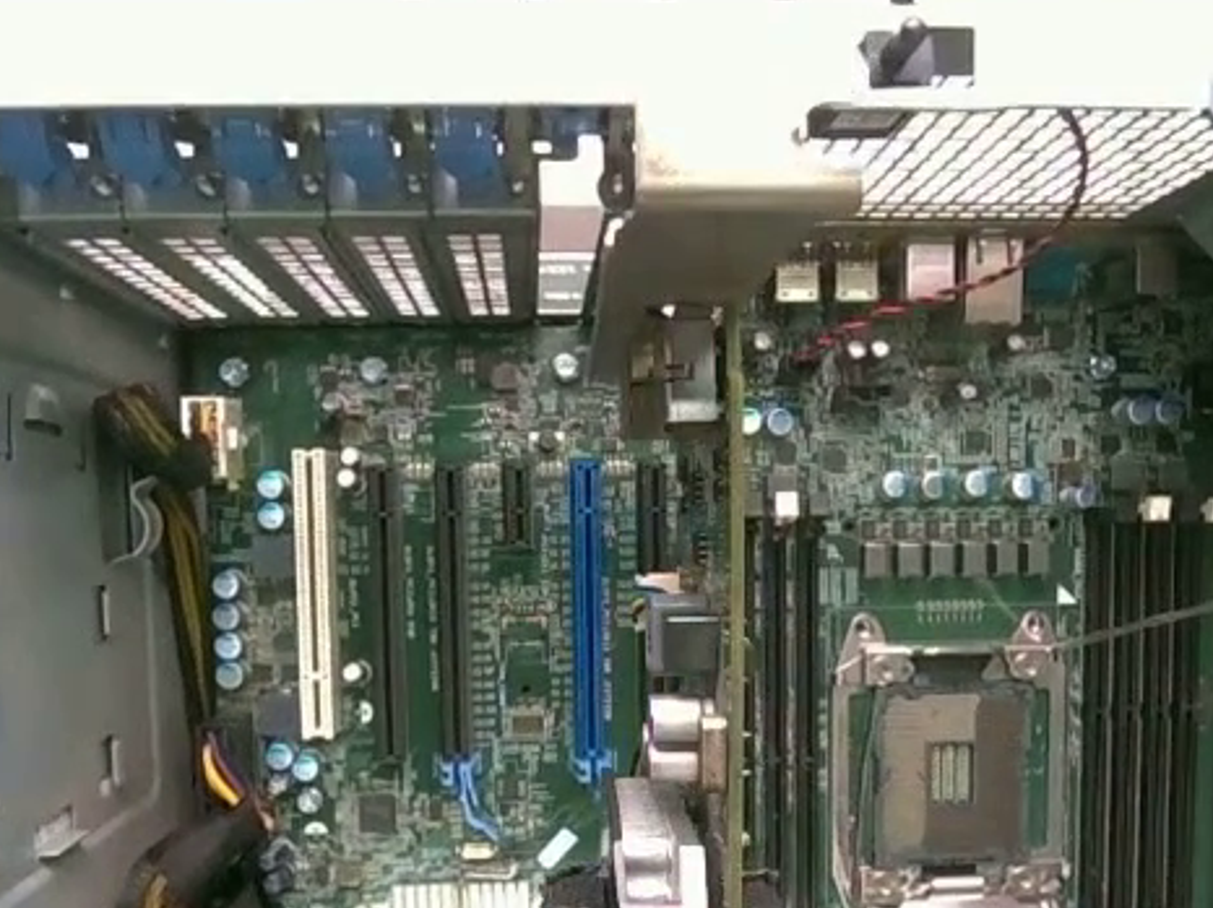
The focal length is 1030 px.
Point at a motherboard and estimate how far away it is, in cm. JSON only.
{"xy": [974, 571], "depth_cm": 32.1}
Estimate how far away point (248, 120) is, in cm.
18.5
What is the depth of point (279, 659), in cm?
31.4
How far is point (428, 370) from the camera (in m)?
0.312
